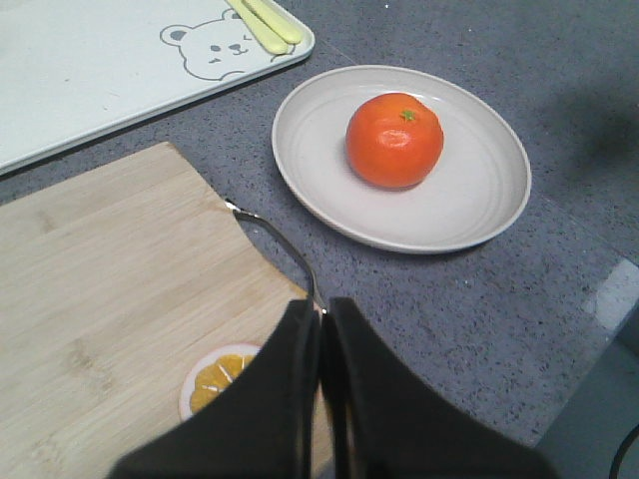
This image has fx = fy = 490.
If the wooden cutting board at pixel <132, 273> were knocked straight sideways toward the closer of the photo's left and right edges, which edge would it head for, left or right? left
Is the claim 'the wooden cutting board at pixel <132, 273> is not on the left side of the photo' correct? no
